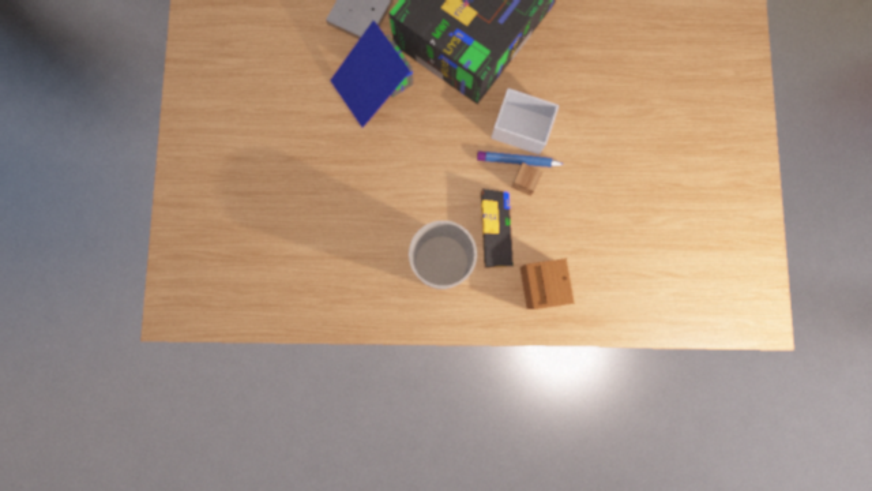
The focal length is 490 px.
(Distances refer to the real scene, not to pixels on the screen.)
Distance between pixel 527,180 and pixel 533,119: 12.5 centimetres
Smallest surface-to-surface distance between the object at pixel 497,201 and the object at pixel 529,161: 4.8 centimetres
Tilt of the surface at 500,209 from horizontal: 35°
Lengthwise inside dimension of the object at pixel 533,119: 8.3 centimetres
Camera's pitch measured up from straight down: 7°
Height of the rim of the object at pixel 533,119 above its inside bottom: 4.9 centimetres
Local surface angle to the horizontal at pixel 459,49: 0°
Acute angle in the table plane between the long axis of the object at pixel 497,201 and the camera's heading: 3°
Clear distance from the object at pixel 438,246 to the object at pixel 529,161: 13.8 centimetres
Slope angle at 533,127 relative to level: 0°
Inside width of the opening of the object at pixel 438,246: 9.1 centimetres
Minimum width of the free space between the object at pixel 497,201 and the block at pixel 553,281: 1.0 centimetres
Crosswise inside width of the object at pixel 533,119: 6.6 centimetres
